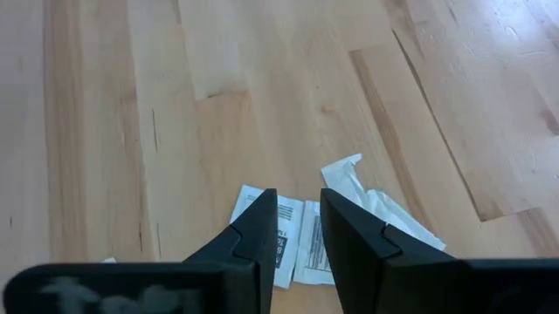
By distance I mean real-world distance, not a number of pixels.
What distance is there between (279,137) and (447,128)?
125 millimetres

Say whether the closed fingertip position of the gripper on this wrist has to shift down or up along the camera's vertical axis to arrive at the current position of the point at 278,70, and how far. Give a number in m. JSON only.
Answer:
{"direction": "up", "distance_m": 0.088}

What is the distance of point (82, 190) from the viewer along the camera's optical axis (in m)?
0.21

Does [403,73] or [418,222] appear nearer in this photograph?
[418,222]

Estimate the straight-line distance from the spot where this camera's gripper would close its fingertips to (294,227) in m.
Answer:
0.09

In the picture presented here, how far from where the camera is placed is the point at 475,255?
7.21 inches

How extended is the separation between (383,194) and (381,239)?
0.452 ft

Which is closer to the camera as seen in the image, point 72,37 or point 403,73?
point 403,73

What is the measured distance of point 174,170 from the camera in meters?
0.21

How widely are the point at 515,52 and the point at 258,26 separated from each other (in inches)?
8.37

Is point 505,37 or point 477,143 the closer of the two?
point 477,143

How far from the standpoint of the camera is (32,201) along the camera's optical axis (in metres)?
0.20

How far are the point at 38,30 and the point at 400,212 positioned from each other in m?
0.34

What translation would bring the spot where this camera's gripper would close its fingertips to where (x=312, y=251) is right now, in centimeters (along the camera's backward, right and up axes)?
(-7.7, 1.1, -4.4)

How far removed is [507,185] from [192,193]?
221 millimetres

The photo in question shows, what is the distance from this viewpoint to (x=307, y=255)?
0.610 feet

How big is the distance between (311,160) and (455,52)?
15.2cm

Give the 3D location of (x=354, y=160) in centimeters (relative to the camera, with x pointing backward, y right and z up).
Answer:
(-20.5, 5.4, -0.3)

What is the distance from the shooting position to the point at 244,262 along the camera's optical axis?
0.184 ft

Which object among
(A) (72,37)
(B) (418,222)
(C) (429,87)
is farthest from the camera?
(A) (72,37)

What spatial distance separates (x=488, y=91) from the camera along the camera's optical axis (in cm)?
21.9

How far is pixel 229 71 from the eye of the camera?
233mm

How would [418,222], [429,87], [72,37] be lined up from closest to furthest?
[418,222], [429,87], [72,37]

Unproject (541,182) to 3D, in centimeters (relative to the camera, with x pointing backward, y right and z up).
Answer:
(-19.6, 18.3, -1.9)

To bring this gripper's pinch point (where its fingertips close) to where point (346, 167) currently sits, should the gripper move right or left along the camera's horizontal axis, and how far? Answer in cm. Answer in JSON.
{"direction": "right", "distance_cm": 3.8}

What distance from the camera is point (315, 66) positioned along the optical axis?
232 mm

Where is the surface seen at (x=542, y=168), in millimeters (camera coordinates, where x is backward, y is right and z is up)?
(-199, 187, -9)
